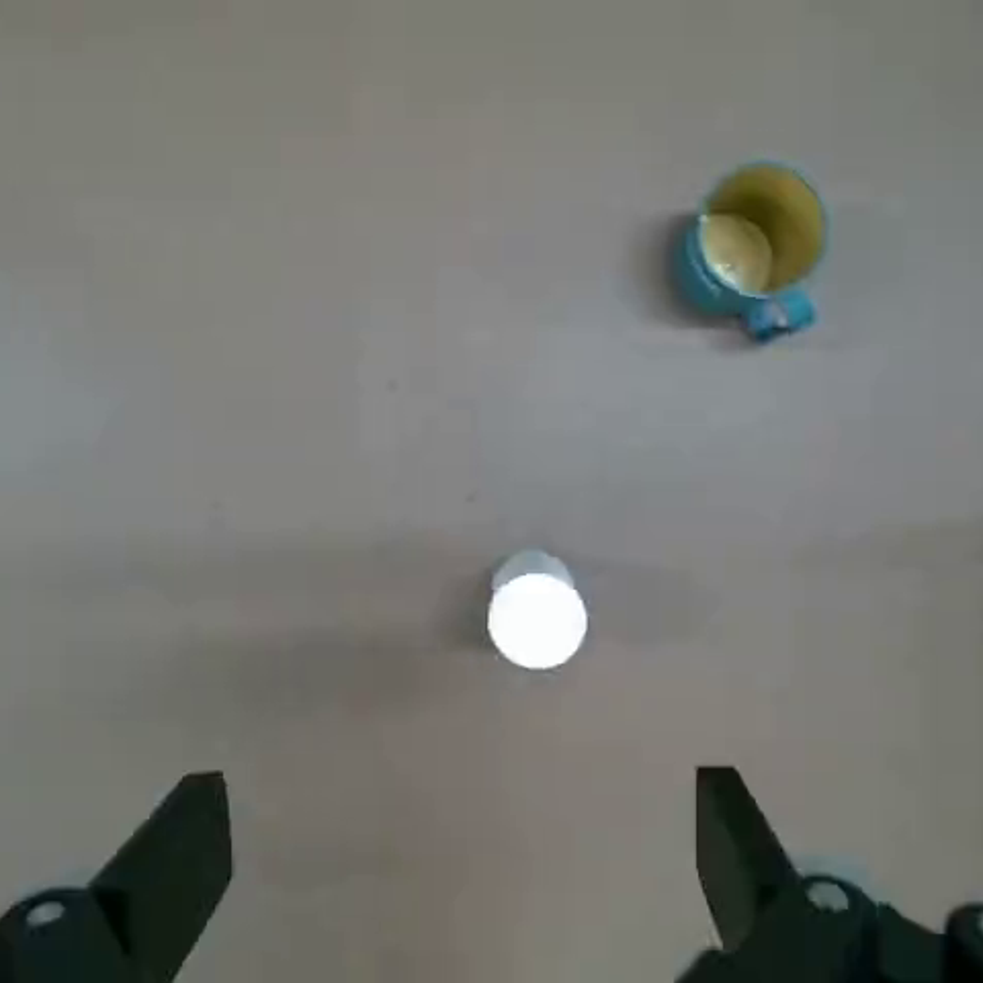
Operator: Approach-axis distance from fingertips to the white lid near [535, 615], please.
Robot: about 0.319m
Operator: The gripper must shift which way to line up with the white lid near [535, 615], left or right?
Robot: right
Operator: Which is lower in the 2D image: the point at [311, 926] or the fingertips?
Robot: the point at [311, 926]
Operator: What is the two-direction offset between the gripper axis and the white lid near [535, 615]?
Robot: 0.021m right and 0.055m down
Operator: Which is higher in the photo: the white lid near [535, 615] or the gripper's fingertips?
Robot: the white lid near [535, 615]
